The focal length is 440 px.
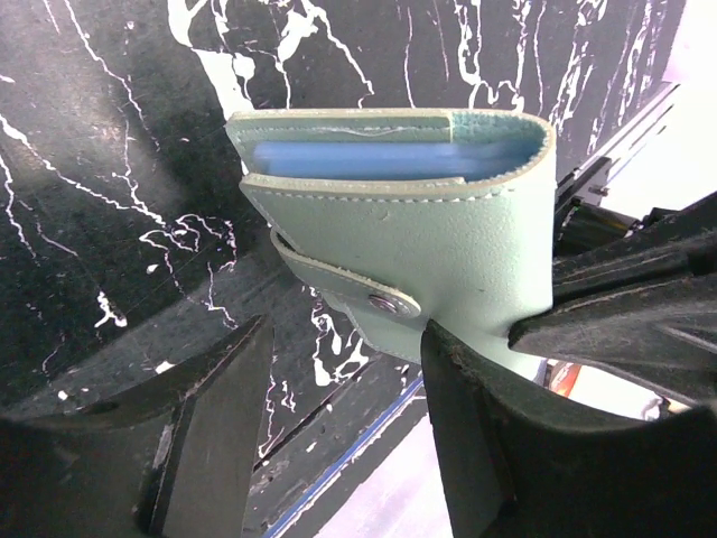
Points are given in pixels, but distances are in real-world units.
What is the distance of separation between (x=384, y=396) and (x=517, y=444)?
263 mm

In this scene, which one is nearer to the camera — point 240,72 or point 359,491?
point 240,72

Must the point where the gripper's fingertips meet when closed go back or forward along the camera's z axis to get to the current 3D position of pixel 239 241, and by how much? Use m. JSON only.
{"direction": "forward", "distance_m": 0.020}

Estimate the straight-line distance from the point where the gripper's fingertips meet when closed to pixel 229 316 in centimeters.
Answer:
5.8

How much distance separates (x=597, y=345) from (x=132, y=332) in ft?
0.487

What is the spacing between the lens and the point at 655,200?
629 mm

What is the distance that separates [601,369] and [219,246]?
134 mm

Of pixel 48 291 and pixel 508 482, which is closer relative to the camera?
pixel 508 482

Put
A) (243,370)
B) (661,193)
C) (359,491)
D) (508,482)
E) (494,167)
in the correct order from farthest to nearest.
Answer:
1. (661,193)
2. (359,491)
3. (243,370)
4. (494,167)
5. (508,482)

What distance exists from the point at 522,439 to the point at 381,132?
0.068 meters

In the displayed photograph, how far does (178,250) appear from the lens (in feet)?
0.501

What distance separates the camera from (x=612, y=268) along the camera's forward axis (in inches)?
4.62

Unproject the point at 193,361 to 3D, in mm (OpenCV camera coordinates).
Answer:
(-37, 21, 104)

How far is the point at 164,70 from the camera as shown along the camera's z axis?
0.126 meters

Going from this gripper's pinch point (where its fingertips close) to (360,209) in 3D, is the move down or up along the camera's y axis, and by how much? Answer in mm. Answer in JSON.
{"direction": "up", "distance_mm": 33}

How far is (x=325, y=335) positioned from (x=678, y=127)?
59.4 centimetres

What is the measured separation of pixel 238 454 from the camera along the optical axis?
10.7cm

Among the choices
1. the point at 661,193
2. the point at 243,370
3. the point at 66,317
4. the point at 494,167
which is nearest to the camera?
the point at 494,167

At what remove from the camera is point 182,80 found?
0.429 ft

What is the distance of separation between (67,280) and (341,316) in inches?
5.30

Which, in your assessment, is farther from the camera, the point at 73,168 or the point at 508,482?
the point at 73,168

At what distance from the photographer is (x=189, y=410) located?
76 mm

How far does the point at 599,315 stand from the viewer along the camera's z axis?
113 mm

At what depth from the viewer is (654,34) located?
1.372 ft

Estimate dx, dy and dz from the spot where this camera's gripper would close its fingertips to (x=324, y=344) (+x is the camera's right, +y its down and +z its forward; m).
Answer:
(-0.012, 0.020, 0.087)

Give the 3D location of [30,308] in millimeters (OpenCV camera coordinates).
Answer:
(-93, 11, 126)

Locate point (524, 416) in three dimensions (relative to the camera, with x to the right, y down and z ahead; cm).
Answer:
(2.7, 2.2, 6.8)
